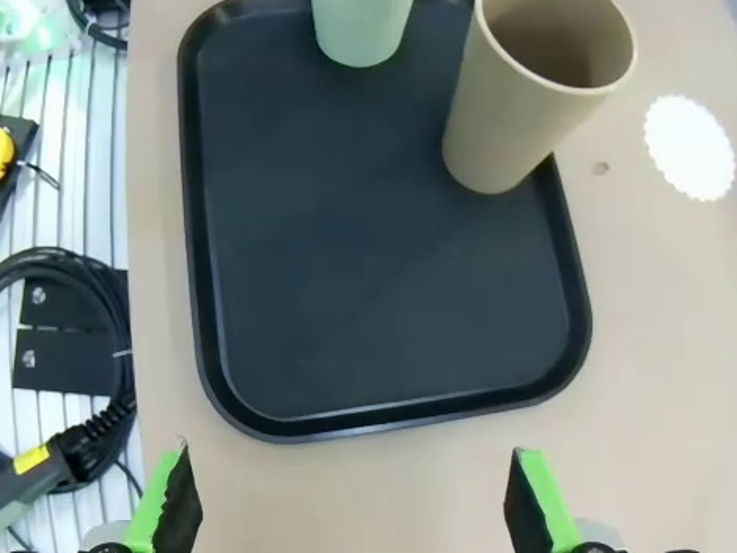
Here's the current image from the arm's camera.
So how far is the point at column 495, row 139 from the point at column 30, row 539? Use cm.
approximately 54.1 centimeters
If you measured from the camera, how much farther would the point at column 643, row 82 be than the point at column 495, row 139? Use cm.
approximately 12.2 centimeters
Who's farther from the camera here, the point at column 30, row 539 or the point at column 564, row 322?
the point at column 30, row 539
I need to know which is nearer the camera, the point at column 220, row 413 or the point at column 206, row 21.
the point at column 220, row 413
